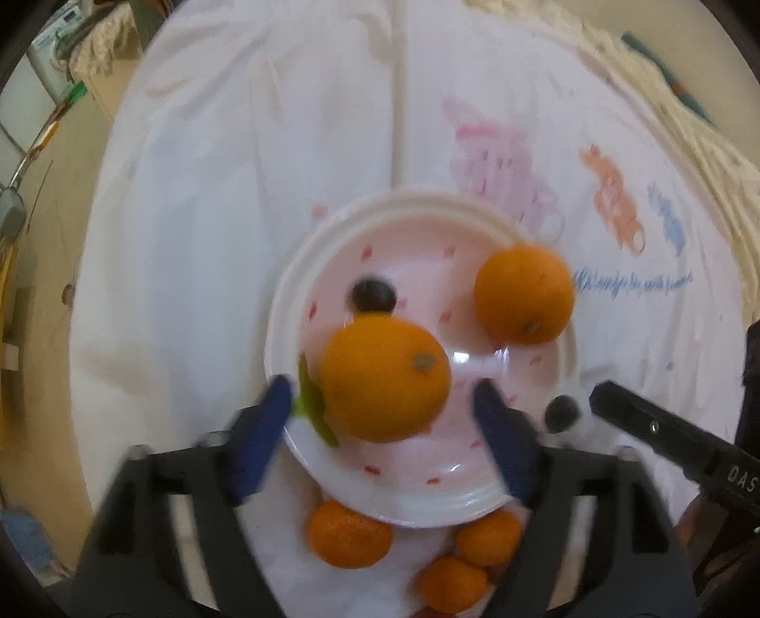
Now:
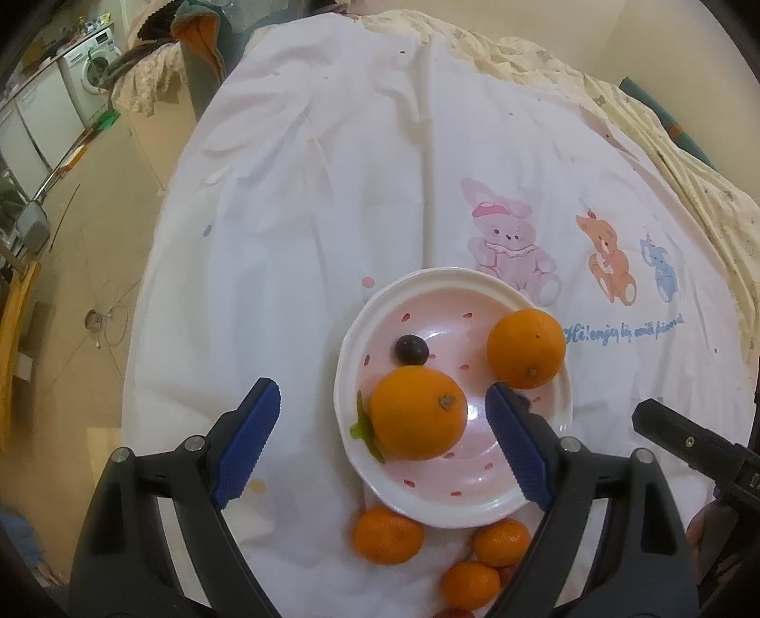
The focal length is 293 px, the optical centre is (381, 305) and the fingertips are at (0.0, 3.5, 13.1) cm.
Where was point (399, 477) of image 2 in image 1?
[358, 464]
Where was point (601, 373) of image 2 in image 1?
[610, 330]
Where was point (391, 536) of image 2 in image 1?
[349, 539]
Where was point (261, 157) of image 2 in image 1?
[205, 84]
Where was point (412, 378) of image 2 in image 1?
[376, 334]
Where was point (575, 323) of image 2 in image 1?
[582, 267]
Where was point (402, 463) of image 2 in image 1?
[362, 446]
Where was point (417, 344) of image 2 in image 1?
[381, 290]
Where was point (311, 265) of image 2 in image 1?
[249, 195]
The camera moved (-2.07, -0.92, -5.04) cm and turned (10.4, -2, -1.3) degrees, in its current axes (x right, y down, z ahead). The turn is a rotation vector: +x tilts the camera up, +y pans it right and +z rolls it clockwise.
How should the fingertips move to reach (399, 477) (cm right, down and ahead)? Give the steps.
Match in image 1: (358, 464)
Lens distortion: too large to triangulate
Depth ≈ 16.9 cm
Right of the camera ≈ 1.1 cm
Down from the camera ≈ 11.4 cm
Offset = (right, down, depth) - fingertips = (1.1, 11.4, 16.9) - (0.0, 3.5, 13.1) = (1.1, 7.9, 3.8) cm
Between the fingers? no
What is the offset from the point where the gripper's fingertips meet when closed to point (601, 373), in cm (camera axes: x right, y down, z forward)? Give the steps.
Match in image 1: (610, 330)
Lens distortion: too large to triangulate
Depth ≈ 23.0 cm
Right of the camera ≈ 22.2 cm
Down from the camera ≈ 6.9 cm
Offset = (right, down, depth) - fingertips = (22.2, 6.9, 23.0) - (0.0, 3.5, 13.1) = (22.2, 3.4, 9.9) cm
Between the fingers? no
